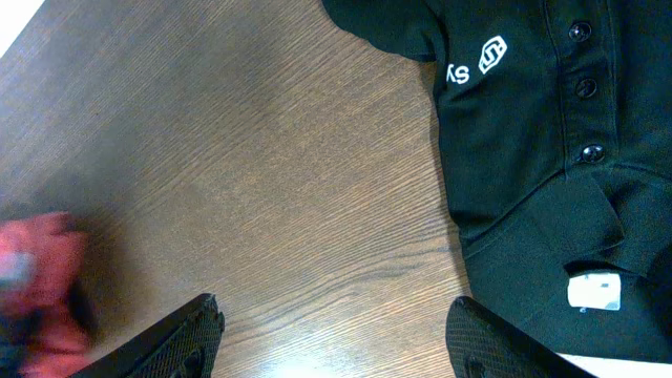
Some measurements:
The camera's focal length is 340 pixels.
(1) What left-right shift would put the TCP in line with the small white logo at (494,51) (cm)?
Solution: 10.5 centimetres to the right.
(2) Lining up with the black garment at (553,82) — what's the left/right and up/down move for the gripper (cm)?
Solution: 14.5 centimetres to the right; 4.2 centimetres up.
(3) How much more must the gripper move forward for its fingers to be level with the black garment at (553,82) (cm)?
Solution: 16.2 centimetres.
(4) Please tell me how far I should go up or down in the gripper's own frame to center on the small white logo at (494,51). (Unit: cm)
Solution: 6.0 centimetres up.
